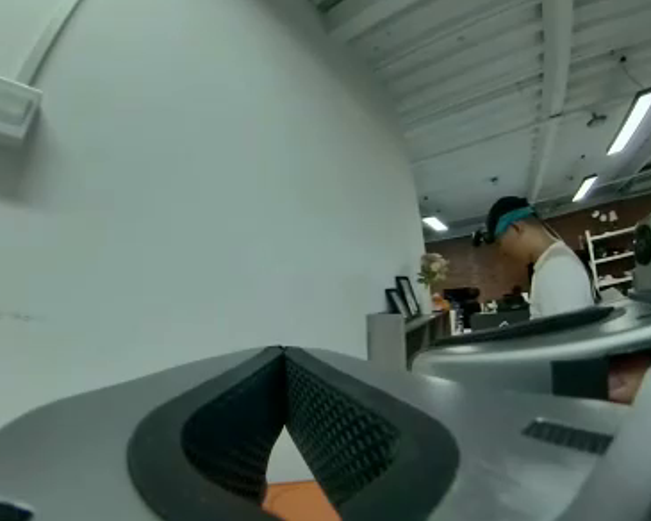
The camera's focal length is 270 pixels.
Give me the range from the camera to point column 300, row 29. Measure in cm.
Roughly 86.8 cm.
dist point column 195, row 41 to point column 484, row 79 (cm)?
Roughly 226.2 cm.
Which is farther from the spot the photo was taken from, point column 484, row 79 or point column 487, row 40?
Point column 484, row 79.
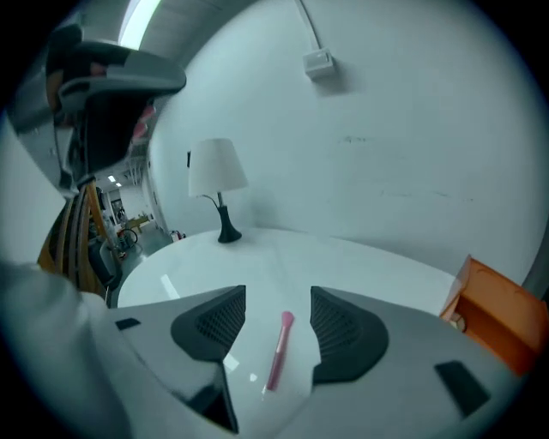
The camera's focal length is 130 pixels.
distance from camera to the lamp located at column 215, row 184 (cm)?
Roughly 33.8 cm.
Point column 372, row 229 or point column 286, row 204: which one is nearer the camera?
Point column 372, row 229.
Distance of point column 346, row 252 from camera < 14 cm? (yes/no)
No.
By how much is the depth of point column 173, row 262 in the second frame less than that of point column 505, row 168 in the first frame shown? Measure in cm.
300.2 cm.
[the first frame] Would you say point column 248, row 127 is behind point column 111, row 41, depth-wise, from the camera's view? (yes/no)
Yes.
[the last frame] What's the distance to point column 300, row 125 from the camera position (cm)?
Roughly 35.6 cm.
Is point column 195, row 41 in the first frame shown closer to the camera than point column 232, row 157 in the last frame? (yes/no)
No.
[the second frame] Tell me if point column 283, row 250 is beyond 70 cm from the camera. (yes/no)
No.
